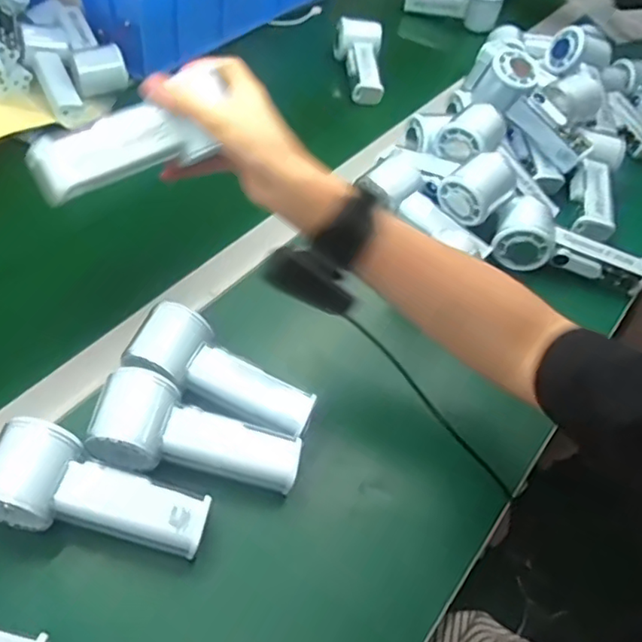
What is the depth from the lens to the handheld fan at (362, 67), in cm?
83.2
